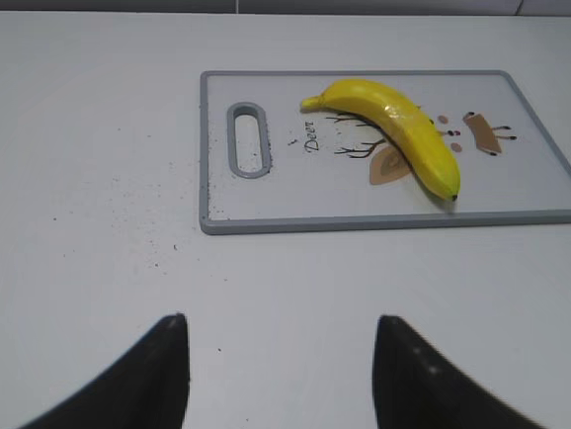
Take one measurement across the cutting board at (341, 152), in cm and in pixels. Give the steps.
Real size: about 35.4 cm
Endpoints: (200, 153), (561, 151)
Apparent size = sqrt((561 - 200)^2 + (153 - 151)^2) = 361 px
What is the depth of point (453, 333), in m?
0.361
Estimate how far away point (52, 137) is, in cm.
48.1
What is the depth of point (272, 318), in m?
0.364
